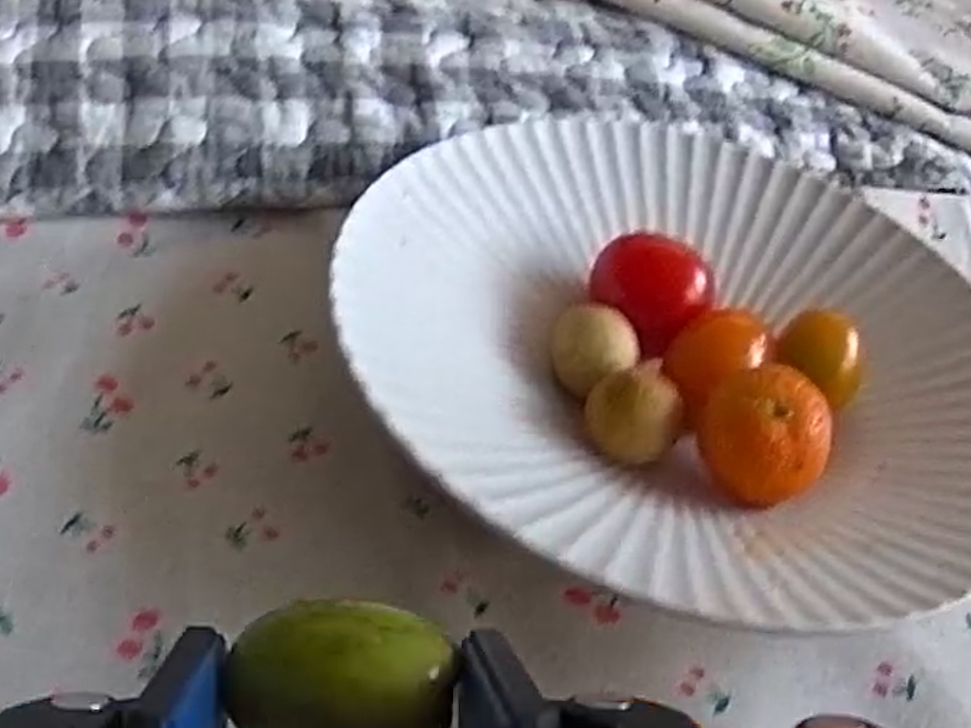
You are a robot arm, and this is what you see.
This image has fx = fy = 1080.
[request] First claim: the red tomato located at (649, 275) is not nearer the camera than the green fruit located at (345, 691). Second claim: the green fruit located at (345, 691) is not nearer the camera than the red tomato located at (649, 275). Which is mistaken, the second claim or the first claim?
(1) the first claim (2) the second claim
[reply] (2)
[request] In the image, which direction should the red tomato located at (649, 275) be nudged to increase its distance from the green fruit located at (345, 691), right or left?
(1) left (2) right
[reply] (2)
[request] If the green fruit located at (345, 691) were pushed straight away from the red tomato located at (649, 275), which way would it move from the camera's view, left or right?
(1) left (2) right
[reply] (1)
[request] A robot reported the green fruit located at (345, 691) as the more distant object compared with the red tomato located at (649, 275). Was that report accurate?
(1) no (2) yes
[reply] (1)
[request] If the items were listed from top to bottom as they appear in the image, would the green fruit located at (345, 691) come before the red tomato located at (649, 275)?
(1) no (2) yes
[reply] (1)
